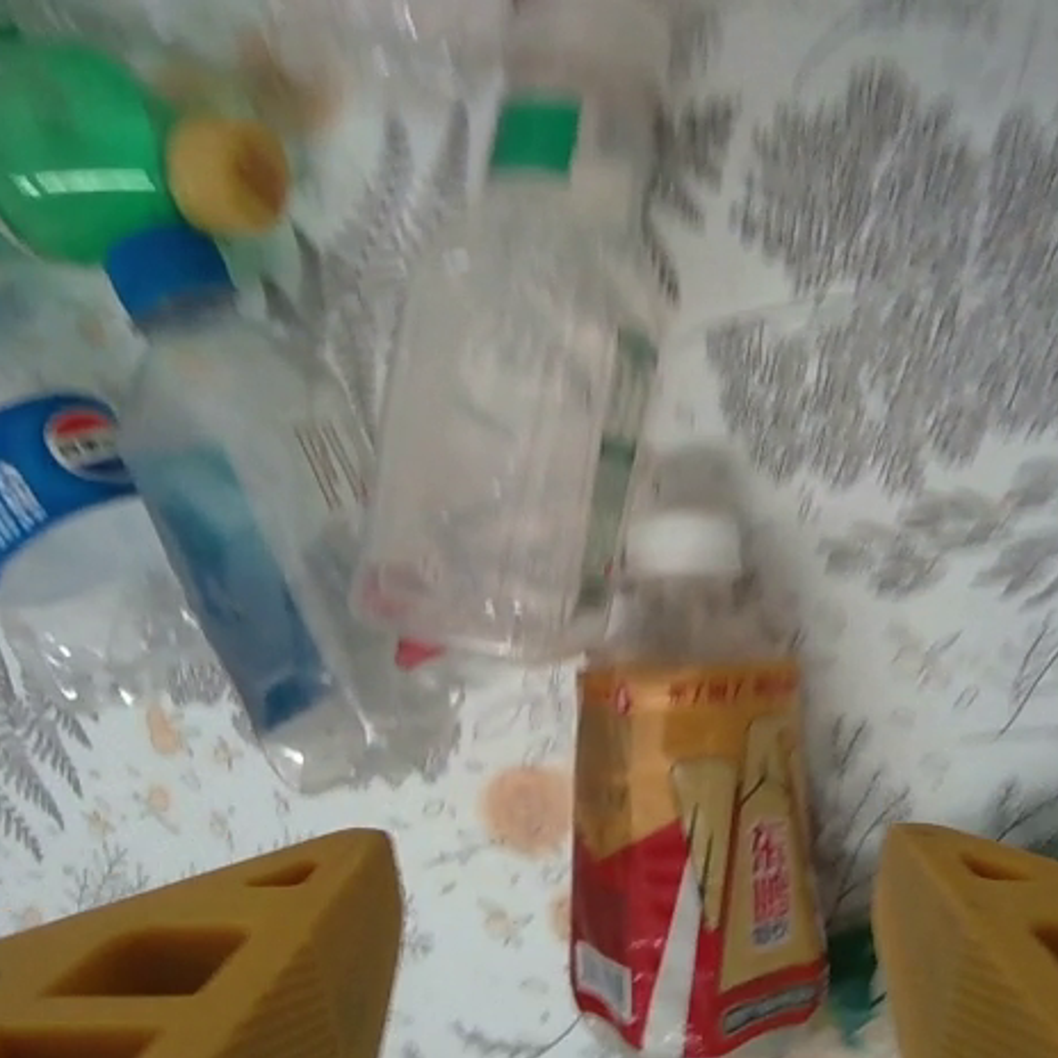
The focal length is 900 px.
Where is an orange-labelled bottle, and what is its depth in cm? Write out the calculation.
Position in the image: (698, 847)
Edge pixels: (578, 792), (806, 792)
Size in pixels = 806 − 578 = 228 px
Physical size ≈ 5.7 cm
Depth = focal length × physical size / size in pixels = 900 × 5.7 / 228 = 22.5 cm
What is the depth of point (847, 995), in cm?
22.8
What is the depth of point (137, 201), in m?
0.243
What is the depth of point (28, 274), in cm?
30.5
